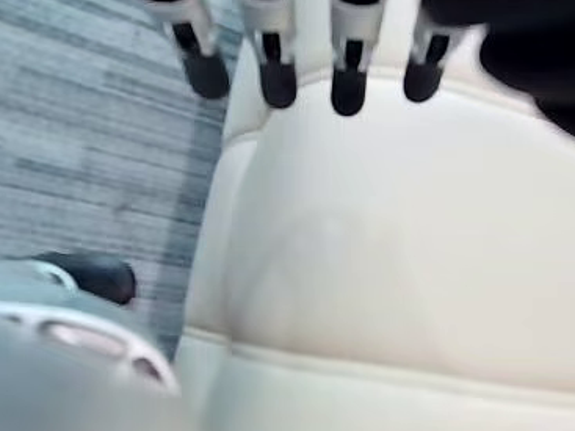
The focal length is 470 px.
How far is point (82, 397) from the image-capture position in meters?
0.202

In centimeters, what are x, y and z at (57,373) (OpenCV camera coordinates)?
(-8.9, 6.1, 20.0)

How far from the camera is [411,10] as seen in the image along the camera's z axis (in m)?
0.248

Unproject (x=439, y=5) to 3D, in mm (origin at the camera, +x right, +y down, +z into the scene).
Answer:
(26, -36, 77)

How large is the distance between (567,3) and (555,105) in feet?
0.123

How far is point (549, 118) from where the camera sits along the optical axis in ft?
0.330

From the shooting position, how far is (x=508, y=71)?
9.1 centimetres

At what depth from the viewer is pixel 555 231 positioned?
0.813 ft

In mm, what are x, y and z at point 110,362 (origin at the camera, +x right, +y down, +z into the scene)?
(-77, 64, 221)

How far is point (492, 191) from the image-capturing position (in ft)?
0.773

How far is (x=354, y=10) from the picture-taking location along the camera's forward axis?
113 mm

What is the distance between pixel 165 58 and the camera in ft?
1.793

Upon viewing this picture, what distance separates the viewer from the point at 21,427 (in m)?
0.180
